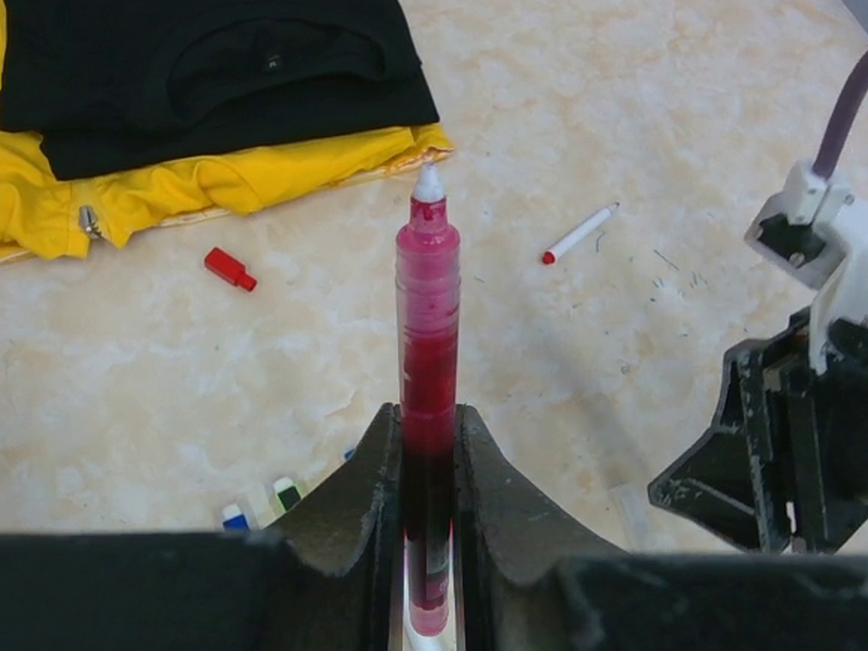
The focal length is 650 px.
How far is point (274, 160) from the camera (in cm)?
41.5
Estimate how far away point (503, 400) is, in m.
0.42
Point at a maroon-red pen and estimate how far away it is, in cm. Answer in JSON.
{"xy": [428, 324], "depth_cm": 9.9}
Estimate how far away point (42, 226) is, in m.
0.38
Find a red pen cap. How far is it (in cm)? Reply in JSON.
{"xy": [229, 268], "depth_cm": 40.6}
